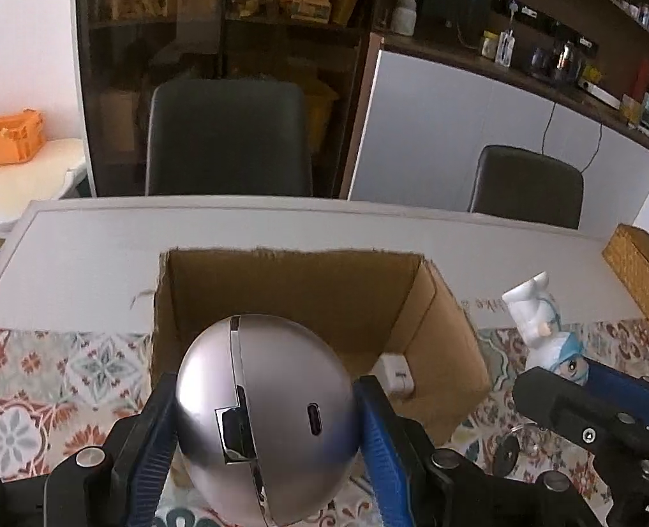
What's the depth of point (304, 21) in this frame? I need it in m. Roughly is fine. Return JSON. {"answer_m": 0.99}
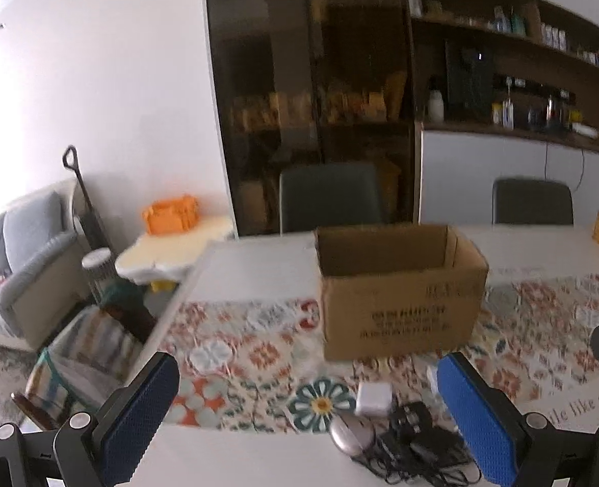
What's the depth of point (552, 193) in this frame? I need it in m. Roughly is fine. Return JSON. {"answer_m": 0.79}
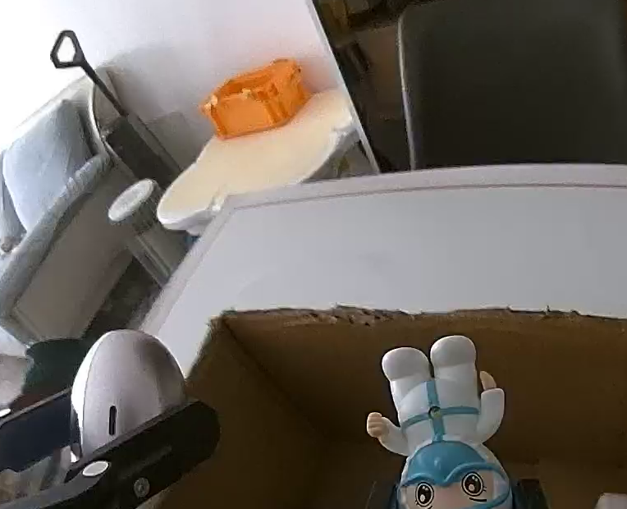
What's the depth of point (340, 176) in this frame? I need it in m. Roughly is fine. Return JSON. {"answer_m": 1.35}
